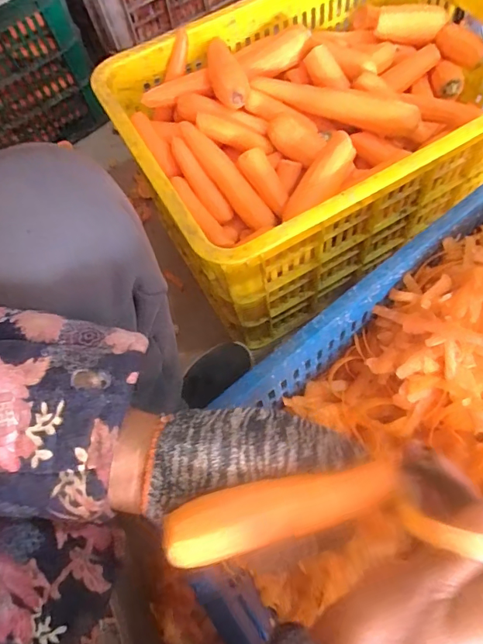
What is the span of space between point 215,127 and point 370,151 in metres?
0.198

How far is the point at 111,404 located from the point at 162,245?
1.879ft

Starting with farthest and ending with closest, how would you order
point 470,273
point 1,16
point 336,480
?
point 1,16
point 470,273
point 336,480

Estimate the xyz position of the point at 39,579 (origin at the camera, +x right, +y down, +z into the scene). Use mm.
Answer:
(-134, 173, 313)

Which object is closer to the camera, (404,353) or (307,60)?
(404,353)

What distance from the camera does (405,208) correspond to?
567 millimetres

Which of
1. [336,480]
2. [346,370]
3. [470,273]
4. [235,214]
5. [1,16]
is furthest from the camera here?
[1,16]

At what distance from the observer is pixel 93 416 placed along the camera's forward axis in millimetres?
256

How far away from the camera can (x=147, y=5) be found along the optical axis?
2.760ft

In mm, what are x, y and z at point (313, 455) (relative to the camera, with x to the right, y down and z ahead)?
(40, 73, 243)

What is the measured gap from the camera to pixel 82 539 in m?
0.342

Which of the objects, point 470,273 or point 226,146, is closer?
point 470,273

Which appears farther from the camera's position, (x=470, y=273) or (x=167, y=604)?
(x=167, y=604)

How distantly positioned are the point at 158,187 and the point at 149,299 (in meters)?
0.178

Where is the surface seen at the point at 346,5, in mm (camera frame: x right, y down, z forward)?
(158, -475, 655)

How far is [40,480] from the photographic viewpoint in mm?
261

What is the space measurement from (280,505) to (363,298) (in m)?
0.246

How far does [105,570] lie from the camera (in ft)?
1.103

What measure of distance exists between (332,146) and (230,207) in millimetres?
143

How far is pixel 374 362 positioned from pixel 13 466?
33.4 centimetres

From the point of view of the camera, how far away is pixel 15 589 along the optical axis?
29.9 cm

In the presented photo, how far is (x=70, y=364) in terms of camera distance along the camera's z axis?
270 millimetres

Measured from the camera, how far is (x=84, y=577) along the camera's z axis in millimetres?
324
